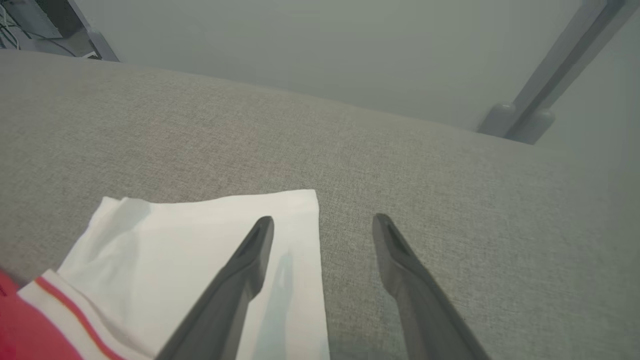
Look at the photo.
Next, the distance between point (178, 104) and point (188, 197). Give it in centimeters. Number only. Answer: 10.9
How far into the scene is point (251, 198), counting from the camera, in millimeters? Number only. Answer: 153
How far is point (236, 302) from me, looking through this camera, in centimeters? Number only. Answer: 6.9
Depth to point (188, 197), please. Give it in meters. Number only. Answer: 0.154
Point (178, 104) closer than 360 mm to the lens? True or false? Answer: True.
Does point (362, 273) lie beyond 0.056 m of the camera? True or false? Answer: True.
